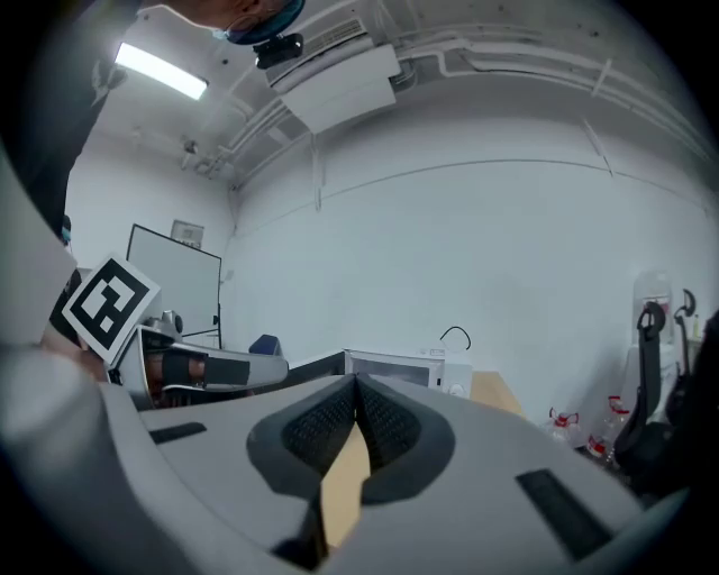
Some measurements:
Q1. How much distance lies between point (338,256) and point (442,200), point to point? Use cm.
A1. 81.6 centimeters

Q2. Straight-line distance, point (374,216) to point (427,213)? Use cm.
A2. 36.5 centimeters

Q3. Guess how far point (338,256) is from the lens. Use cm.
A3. 125.0 centimeters

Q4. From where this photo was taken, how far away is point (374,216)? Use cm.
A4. 115.1 centimeters

